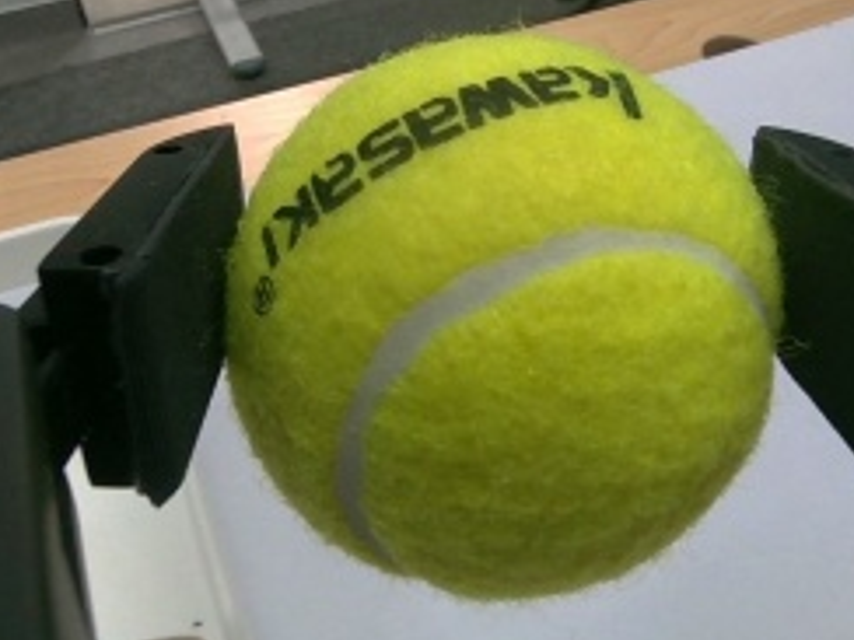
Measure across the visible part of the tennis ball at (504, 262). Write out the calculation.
Real span ~ 5.3 cm
Edge pixels: (504, 36), (504, 596)
Span in pixels = 596 - 36 = 560 px
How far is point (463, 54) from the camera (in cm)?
7.2
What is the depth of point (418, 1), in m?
1.83
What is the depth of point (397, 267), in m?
0.06
